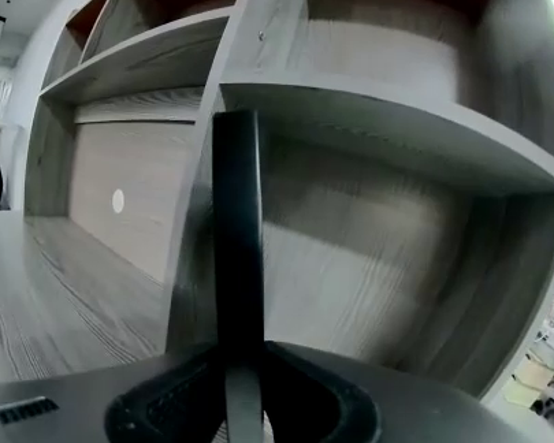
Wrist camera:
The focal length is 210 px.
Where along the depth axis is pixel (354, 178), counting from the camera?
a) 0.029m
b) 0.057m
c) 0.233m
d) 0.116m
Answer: c
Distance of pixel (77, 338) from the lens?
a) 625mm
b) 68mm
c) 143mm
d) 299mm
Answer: c
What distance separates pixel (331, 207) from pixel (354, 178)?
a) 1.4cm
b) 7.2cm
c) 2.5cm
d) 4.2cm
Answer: d
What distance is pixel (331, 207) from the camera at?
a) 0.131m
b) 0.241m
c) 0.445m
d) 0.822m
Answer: b
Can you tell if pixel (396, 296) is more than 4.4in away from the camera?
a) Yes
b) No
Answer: a
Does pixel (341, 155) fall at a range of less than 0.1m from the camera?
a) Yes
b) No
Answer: b
